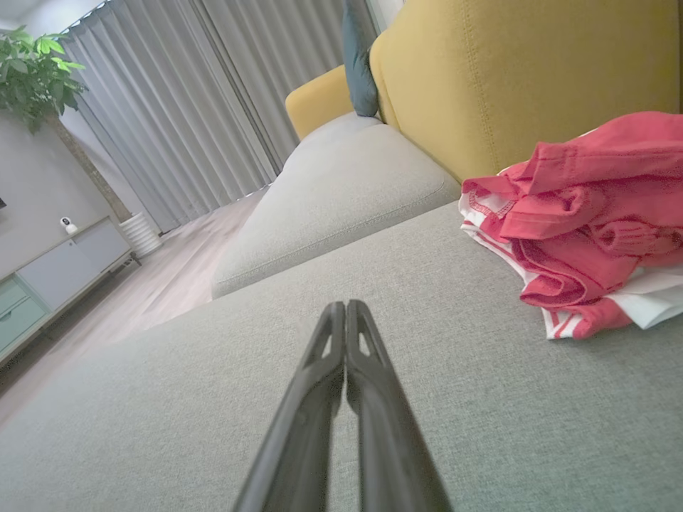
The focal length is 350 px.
distant one of the point at (47, 148), the point at (427, 45) = the point at (47, 148)
the point at (122, 122) depth = 12.0 ft
closest between the point at (97, 68) and the point at (110, 264) = the point at (110, 264)
